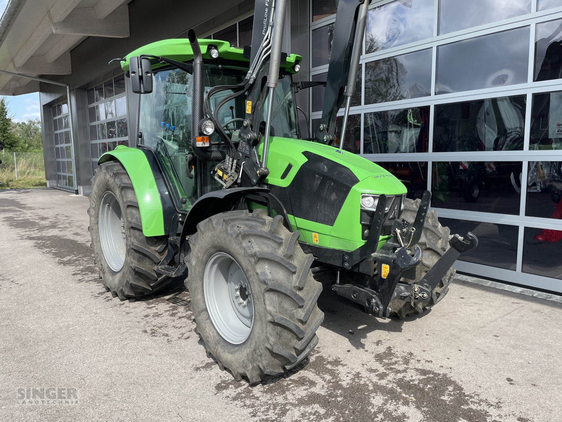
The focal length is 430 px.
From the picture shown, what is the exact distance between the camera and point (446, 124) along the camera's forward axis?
5.31 metres

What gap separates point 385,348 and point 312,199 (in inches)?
51.4

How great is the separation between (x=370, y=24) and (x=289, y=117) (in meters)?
3.21

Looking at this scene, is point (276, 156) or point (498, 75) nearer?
point (276, 156)

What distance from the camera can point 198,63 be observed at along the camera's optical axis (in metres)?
3.29

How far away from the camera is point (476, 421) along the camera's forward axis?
239 cm

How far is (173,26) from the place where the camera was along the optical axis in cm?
957

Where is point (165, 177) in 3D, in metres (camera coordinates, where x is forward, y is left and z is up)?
(4.11, 1.11, 0.32)

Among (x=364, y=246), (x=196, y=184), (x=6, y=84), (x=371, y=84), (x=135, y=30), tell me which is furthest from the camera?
(x=6, y=84)

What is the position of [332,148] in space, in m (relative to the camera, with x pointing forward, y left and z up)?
(3.30, -0.39, 0.48)

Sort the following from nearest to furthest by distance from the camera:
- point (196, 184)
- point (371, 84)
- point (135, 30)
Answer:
point (196, 184)
point (371, 84)
point (135, 30)

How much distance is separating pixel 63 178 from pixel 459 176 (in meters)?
17.6

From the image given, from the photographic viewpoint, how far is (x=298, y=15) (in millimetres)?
6895

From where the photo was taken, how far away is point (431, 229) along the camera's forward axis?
3455 millimetres

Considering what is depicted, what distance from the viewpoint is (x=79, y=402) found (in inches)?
102

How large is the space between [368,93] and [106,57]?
374 inches

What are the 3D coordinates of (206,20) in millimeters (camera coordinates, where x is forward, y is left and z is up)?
(8555, 1484, 3799)

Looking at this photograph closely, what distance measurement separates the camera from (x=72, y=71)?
50.4 ft

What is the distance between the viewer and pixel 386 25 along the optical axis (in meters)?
5.97

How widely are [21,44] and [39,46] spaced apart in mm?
656

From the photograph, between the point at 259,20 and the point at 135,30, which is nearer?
the point at 259,20

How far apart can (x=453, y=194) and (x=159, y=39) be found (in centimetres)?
775

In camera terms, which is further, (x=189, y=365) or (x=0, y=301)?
(x=0, y=301)
